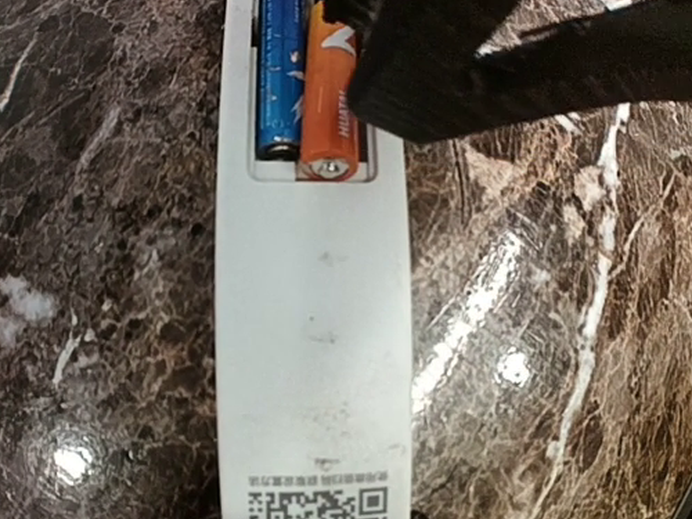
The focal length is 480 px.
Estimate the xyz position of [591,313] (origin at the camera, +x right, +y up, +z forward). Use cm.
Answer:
(6.8, -1.4, 12.0)

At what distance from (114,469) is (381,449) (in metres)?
0.058

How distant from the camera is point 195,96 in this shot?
10.5 cm

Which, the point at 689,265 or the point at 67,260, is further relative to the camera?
the point at 689,265

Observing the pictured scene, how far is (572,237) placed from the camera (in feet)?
0.400

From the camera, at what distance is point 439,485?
0.103 metres

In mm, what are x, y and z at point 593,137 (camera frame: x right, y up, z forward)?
(76, 38, 130)

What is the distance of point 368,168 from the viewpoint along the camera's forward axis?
0.287 ft

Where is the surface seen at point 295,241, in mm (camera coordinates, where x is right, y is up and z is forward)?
(-9, 3, 83)

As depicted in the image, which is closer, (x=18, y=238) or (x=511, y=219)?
(x=18, y=238)

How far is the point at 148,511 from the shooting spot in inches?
3.46

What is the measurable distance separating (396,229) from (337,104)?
2.5cm

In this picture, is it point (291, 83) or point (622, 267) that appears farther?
point (622, 267)

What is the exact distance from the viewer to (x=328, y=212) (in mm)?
85

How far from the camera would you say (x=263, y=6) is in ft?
0.298

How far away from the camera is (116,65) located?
101 mm

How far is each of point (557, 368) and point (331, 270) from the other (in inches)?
2.81

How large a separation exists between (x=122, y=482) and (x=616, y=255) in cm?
14.3

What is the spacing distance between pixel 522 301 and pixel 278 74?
79 millimetres

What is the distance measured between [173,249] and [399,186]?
50mm

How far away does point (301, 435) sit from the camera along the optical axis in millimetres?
78
